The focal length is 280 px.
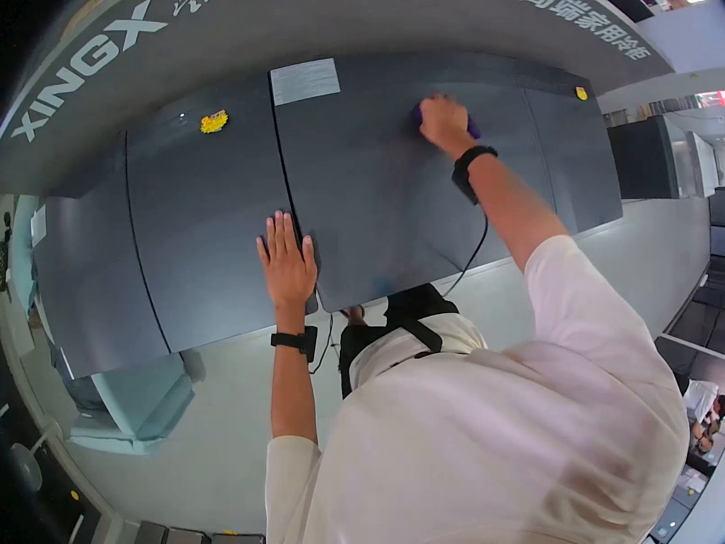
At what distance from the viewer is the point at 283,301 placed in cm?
47.6

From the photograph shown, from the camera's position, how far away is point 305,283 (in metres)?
0.491

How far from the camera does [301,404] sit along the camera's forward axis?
40.9 cm

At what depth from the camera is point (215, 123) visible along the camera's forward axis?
441mm

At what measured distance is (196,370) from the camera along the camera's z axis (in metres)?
1.287

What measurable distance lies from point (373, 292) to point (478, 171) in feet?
0.999

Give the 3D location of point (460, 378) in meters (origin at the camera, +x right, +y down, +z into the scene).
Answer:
(0.109, 0.122, 0.286)

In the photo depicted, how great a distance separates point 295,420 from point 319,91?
59.2cm

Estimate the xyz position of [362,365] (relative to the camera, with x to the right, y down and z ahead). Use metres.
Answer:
(-0.002, 0.190, 0.548)

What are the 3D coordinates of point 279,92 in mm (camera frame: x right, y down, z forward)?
(-176, -357, 456)

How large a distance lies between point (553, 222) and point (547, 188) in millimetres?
414

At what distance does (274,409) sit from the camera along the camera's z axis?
1.284 ft

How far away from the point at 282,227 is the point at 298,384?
27.1 centimetres

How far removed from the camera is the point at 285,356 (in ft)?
1.436

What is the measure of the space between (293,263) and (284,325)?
0.110 m

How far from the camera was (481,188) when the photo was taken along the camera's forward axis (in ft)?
1.138

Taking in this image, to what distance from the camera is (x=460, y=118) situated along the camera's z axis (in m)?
0.414

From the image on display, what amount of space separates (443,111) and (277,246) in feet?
1.245
